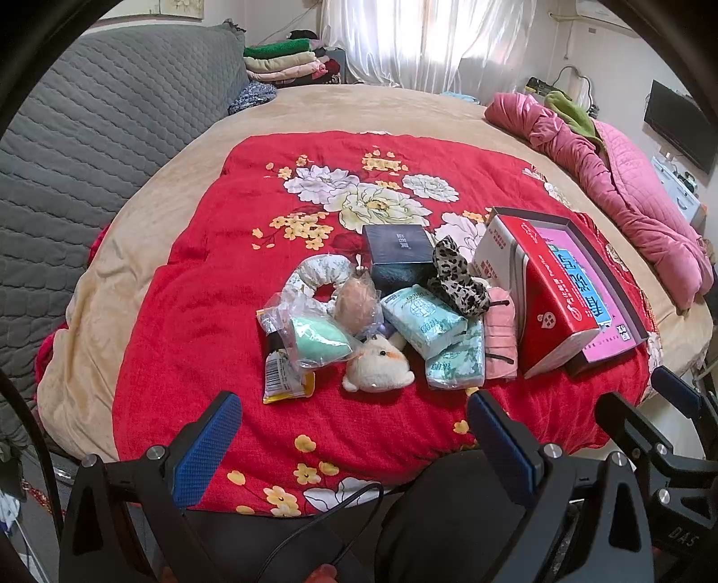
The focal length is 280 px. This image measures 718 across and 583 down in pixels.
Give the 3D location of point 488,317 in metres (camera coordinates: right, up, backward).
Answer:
(0.131, -0.004, -0.254)

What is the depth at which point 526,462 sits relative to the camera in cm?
6.2

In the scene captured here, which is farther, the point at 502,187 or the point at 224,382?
the point at 502,187

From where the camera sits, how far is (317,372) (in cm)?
25.5

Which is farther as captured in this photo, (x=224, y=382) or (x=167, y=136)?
(x=167, y=136)

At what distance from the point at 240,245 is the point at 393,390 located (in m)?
0.280

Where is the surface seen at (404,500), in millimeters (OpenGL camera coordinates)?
(48, -187, -226)

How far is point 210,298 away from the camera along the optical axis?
0.964ft

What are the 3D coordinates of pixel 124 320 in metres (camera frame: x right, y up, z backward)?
(-0.310, -0.009, -0.271)

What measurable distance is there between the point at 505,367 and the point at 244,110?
52.16 inches

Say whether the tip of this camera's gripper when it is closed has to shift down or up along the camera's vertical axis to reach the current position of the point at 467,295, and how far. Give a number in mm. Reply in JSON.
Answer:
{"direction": "up", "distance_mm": 51}

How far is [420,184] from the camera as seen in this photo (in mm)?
490

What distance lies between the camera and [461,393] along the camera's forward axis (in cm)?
25.0

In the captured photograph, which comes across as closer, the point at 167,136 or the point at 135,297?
the point at 135,297

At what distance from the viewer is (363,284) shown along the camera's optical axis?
10.06 inches

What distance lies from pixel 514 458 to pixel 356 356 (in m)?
0.181

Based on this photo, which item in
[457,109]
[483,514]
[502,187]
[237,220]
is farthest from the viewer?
[457,109]

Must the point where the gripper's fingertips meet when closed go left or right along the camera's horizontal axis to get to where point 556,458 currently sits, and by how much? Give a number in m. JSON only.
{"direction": "right", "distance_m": 0.062}

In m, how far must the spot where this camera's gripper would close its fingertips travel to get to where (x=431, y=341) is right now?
0.115

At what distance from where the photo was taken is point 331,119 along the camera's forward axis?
75.6 centimetres

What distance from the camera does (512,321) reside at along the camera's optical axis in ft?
0.833

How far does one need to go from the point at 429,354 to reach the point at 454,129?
3.136 feet

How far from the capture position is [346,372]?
24.6cm

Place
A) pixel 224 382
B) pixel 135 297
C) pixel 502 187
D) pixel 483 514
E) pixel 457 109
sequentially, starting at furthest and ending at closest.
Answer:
pixel 457 109 → pixel 502 187 → pixel 135 297 → pixel 224 382 → pixel 483 514

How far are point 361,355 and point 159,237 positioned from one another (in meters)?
0.401

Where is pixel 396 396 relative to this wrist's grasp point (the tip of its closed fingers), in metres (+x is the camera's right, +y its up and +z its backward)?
(0.038, -0.043, -0.119)

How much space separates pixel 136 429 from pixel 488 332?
0.364 m
